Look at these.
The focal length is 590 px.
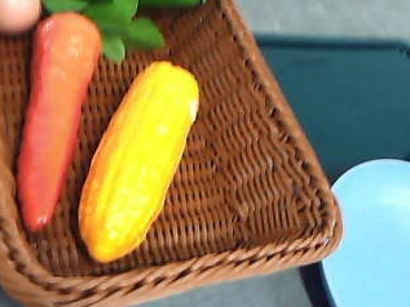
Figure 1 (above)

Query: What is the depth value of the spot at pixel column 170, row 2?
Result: I'd say 423 millimeters.
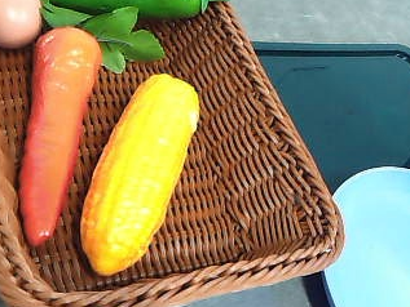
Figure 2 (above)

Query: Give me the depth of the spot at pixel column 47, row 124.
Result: That's 338 millimeters.
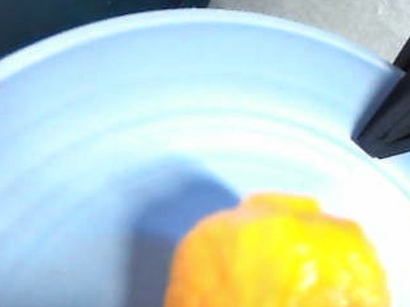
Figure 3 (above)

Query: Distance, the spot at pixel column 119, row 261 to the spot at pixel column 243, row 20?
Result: It comes to 61 millimeters.
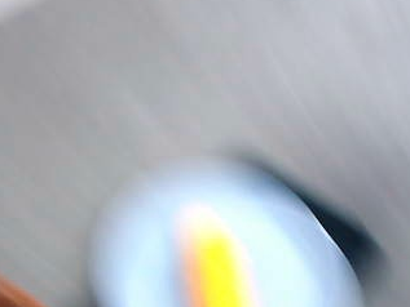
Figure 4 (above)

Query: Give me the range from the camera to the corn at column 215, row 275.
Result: Roughly 500 millimeters.
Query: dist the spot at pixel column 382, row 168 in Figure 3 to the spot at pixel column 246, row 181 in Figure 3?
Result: roughly 38 millimeters
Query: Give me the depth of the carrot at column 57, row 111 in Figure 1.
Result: Roughly 339 millimeters from the viewpoint.
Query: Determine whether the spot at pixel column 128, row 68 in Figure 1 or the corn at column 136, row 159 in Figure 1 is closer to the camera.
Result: The nearer one is the corn at column 136, row 159 in Figure 1.
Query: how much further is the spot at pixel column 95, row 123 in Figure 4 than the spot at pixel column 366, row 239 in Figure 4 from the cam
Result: by 101 millimeters
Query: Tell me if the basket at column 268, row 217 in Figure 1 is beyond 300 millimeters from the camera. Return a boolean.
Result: True
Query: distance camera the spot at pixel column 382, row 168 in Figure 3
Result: Its depth is about 155 millimeters.
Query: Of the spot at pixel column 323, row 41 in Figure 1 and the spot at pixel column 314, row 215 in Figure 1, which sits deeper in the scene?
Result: The farther one is the spot at pixel column 323, row 41 in Figure 1.
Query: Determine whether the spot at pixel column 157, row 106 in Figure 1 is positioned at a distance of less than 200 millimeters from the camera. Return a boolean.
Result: False
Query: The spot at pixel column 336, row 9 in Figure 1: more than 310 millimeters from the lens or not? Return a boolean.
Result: True
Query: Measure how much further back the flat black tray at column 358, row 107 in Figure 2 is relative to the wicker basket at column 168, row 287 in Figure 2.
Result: Roughly 253 millimeters.
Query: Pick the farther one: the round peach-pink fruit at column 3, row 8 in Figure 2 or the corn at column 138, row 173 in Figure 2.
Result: The round peach-pink fruit is further.
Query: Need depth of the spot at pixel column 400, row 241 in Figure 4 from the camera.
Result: About 565 millimeters.
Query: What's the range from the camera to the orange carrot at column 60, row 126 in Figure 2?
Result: 340 millimeters or so.
